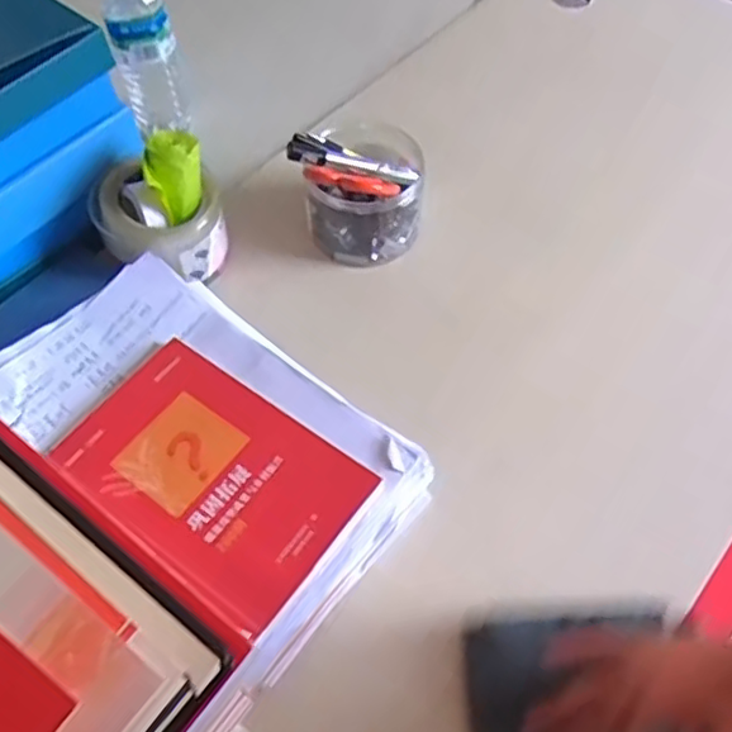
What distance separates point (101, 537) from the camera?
0.342m

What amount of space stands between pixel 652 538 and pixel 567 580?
125 mm

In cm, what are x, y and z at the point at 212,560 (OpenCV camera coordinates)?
(-10.4, 13.2, 50.4)

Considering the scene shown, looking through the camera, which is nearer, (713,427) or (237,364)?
(237,364)

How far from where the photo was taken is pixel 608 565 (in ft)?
3.281

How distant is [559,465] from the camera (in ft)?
3.055

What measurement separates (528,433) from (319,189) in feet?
1.350

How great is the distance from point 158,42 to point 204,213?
0.198m

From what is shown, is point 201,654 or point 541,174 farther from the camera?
point 541,174

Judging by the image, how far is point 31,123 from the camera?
634 millimetres

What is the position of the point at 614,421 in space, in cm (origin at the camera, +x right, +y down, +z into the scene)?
(30.5, 6.8, 91.1)

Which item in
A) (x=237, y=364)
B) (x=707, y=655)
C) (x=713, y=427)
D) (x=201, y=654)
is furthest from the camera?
(x=713, y=427)

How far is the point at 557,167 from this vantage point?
124.9cm

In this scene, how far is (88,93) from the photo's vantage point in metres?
0.649

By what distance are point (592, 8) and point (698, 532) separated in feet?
2.406

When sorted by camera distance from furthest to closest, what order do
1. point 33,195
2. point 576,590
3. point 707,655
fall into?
point 576,590 → point 33,195 → point 707,655

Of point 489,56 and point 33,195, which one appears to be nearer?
point 33,195

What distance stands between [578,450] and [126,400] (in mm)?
575

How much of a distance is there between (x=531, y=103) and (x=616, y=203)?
0.699ft

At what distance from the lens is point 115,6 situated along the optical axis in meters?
0.750

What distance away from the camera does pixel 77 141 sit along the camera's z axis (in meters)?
0.671

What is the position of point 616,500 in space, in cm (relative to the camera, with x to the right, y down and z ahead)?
(32.3, 17.4, 95.9)

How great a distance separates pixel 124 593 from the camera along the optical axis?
31.9 centimetres
